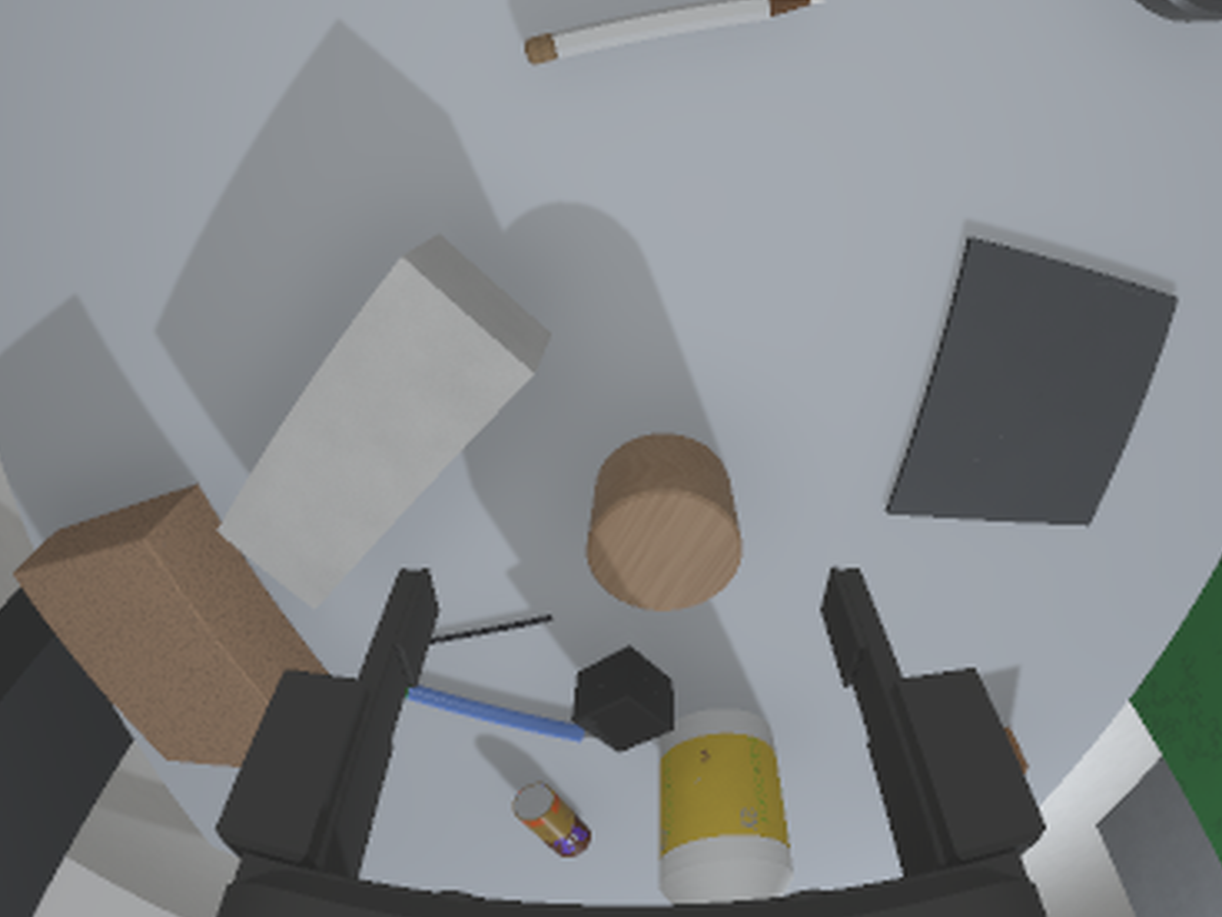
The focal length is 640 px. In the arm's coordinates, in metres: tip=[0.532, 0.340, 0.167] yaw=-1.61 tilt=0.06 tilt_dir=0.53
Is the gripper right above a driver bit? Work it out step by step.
Driver bit: pixel (493, 629)
Going straight down, the gripper lands at: (639, 381)
Gap right in the picture ≈ -0.061 m
Gap up in the picture ≈ -0.114 m
Picture right, in the arm's axes = (cos(yaw), sin(yaw)) = (cos(-1.61), sin(-1.61)) = (-0.039, -0.999)
Picture up, in the arm's axes = (-sin(yaw), cos(yaw)) = (0.999, -0.039)
Move = gap right * picture right + gap up * picture up = -0.061 * (-0.039, -0.999) + (-0.114) * (0.999, -0.039) = (-0.112, 0.065) m
New position = tip + move = (0.532, 0.340) + (-0.112, 0.065) = (0.420, 0.405) m
Distance to move = sqrt((-0.112)^2 + 0.065^2) = 0.129 m
Lined up (within 0.02 m)? 0.129 >= 0.02, so no
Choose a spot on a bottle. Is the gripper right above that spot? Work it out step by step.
Bottle: pixel (722, 809)
Going straight down, the gripper lands at: (639, 381)
Gap right in the picture ≈ 0.038 m
Gap up in the picture ≈ -0.168 m
Picture right, in the arm's axes = (cos(yaw), sin(yaw)) = (cos(-1.61), sin(-1.61)) = (-0.039, -0.999)
Picture up, in the arm's axes = (-sin(yaw), cos(yaw)) = (0.999, -0.039)
Move = gap right * picture right + gap up * picture up = 0.038 * (-0.039, -0.999) + (-0.168) * (0.999, -0.039) = (-0.169, -0.031) m
New position = tip + move = (0.532, 0.340) + (-0.169, -0.031) = (0.363, 0.309) m
Distance to move = sqrt((-0.169)^2 + (-0.031)^2) = 0.172 m
Lined up (within 0.02 m)? 0.172 >= 0.02, so no
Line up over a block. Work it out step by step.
Block: pixel (383, 416)
Going straight down, the gripper lands at: (639, 381)
Gap right in the picture ≈ -0.075 m
Gap up in the picture ≈ 0.002 m
Picture right, in the arm's axes = (cos(yaw), sin(yaw)) = (cos(-1.61), sin(-1.61)) = (-0.039, -0.999)
Picture up, in the arm's axes = (-sin(yaw), cos(yaw)) = (0.999, -0.039)
Move = gap right * picture right + gap up * picture up = -0.075 * (-0.039, -0.999) + 0.002 * (0.999, -0.039) = (0.005, 0.075) m
New position = tip + move = (0.532, 0.340) + (0.005, 0.075) = (0.537, 0.415) m
Distance to move = sqrt(0.005^2 + 0.075^2) = 0.075 m
Already lined up (within 0.02 m)? 0.075 >= 0.02, so no
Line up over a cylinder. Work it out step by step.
Cylinder: pixel (662, 523)
Going straight down, the gripper lands at: (639, 381)
Gap right in the picture ≈ 0.008 m
Gap up in the picture ≈ -0.030 m
Picture right, in the arm's axes = (cos(yaw), sin(yaw)) = (cos(-1.61), sin(-1.61)) = (-0.039, -0.999)
Picture up, in the arm's axes = (-sin(yaw), cos(yaw)) = (0.999, -0.039)
Move = gap right * picture right + gap up * picture up = 0.008 * (-0.039, -0.999) + (-0.030) * (0.999, -0.039) = (-0.030, -0.007) m
New position = tip + move = (0.532, 0.340) + (-0.030, -0.007) = (0.502, 0.333) m
Distance to move = sqrt((-0.030)^2 + (-0.007)^2) = 0.031 m
Already lined up (within 0.02 m)? 0.031 >= 0.02, so no
